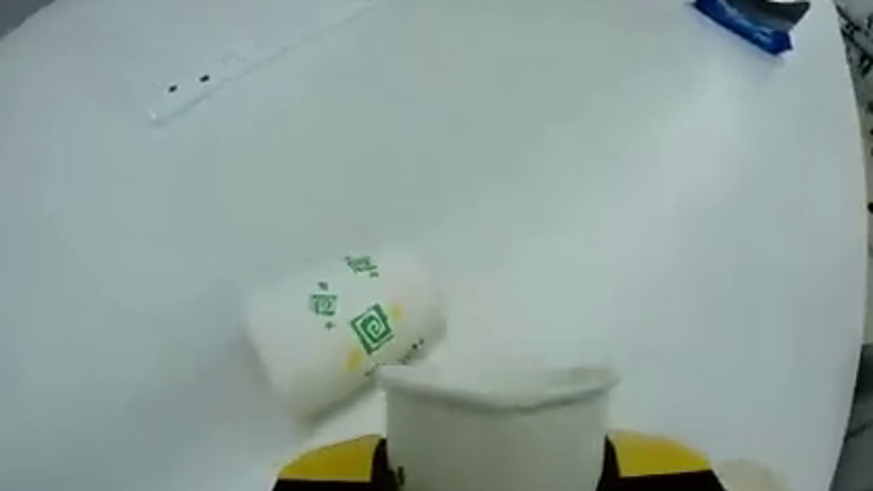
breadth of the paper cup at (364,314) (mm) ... 51
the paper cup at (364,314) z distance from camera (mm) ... 175
